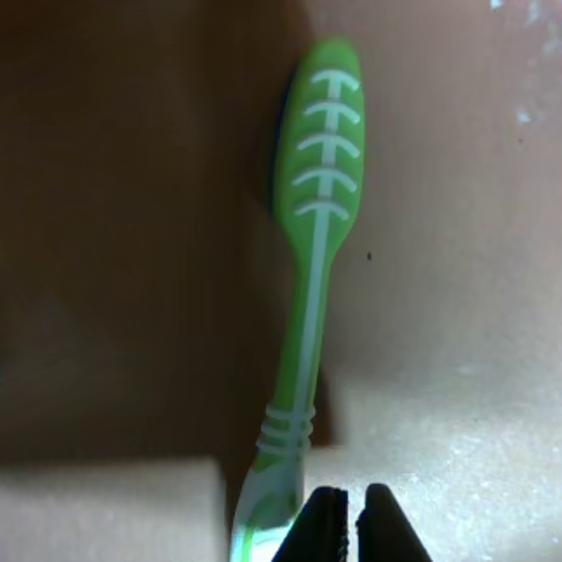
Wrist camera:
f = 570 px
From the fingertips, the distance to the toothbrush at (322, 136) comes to 6.1 cm.
